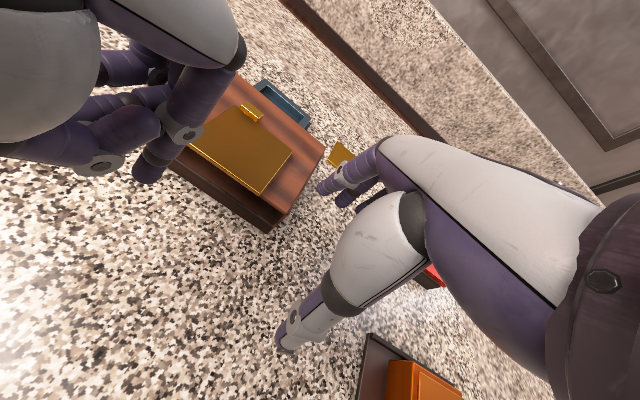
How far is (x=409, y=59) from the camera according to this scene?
79.6 cm

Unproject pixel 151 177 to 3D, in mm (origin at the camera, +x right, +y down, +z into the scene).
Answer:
(-105, -14, 142)

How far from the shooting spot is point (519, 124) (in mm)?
819

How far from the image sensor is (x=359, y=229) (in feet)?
0.288

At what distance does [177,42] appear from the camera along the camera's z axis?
0.242ft

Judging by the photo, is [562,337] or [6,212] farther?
[6,212]

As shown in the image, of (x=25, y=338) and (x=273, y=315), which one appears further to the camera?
(x=273, y=315)

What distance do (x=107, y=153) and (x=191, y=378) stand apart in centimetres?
21.8

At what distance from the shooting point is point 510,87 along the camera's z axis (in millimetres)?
891

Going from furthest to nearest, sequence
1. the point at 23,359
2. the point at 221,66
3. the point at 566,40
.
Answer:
the point at 566,40, the point at 23,359, the point at 221,66

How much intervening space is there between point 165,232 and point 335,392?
0.274 meters

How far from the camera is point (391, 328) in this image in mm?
363

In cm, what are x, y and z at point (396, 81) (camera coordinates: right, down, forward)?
(28.9, -44.7, 85.6)

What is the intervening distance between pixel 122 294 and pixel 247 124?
8.34 inches

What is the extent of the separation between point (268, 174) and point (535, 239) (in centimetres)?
23.5

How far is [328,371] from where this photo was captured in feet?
0.921

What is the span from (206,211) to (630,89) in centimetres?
137.8

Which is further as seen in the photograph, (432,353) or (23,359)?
(432,353)

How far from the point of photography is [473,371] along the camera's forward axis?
0.422 m

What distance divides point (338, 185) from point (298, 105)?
37.3 cm

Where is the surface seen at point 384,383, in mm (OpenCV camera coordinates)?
(87, 247, 305)

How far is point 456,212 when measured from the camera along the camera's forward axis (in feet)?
0.204

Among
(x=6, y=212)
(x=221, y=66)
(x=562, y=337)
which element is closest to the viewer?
(x=562, y=337)
